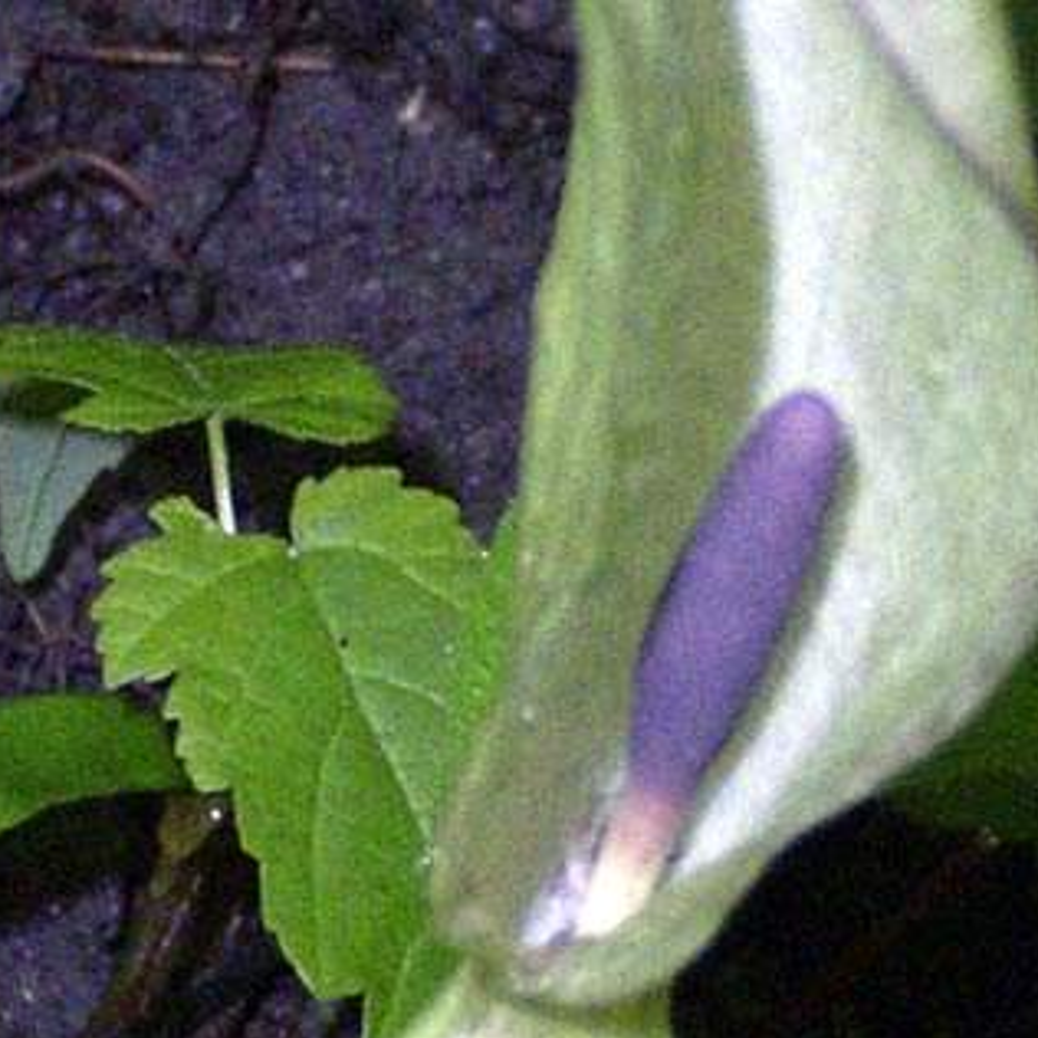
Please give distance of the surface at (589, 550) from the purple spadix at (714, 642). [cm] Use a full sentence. The vector from the surface at (589, 550) to the purple spadix at (714, 642) has a length of 1.9 cm.
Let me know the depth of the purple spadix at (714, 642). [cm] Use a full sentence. From the lens, the purple spadix at (714, 642) is about 33.6 cm away.
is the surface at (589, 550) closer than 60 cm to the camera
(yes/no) yes
